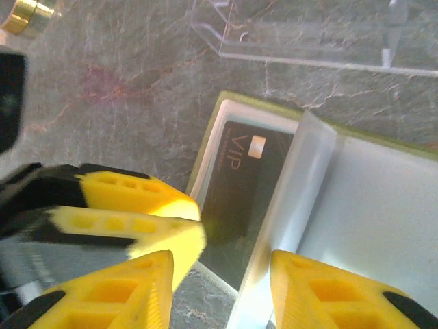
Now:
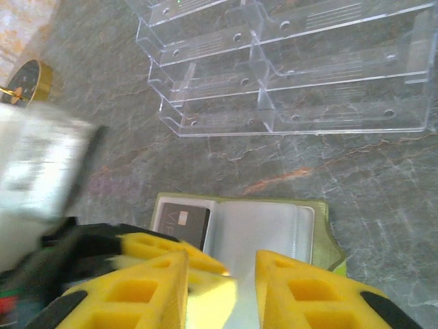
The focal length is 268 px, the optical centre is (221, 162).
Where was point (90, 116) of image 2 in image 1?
[96, 11]
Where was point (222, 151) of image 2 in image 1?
[289, 89]
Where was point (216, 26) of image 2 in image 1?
out of view
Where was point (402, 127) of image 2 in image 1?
out of view
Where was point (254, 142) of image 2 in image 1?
[349, 81]
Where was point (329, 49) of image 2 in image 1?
out of view
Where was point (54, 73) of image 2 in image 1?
out of view
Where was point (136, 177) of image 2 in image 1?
[157, 109]
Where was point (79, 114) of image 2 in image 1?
[83, 7]
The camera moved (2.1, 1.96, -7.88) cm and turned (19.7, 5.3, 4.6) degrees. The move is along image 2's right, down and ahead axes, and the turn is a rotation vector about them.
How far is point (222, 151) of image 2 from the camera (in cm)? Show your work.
Same point in image 1: (289, 89)
Lens distortion: small
Without the rotation = (289, 89) rotated by (-19.7, -5.3, -4.6) degrees = (259, 179)
Shift in x = 259 - 222 = 37 px
Pixels from centre = 259 - 221 = 38 px
Depth = (focal length * move right - pixels from centre * move ahead) / shift = (268 * 2.1 - 38 * (-7.88)) / 37 = (562.8 - (-299.44)) / 37 = 862.24 / 37 = 23.3 cm
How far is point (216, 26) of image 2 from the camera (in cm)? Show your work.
Same point in image 1: out of view, so can't triangulate
Estimated depth ≈ 19.6 cm
